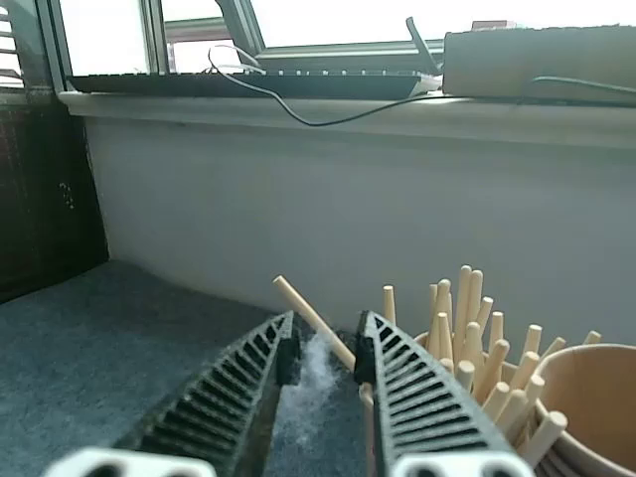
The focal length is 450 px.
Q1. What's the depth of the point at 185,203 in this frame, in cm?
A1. Its depth is about 58.8 cm.

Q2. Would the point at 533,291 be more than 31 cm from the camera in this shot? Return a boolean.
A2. true

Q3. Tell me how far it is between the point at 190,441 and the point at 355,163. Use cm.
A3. About 39.2 cm apart.

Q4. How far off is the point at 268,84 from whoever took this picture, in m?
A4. Roughly 0.431 m from the viewpoint.

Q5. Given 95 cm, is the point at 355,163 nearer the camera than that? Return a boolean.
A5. true

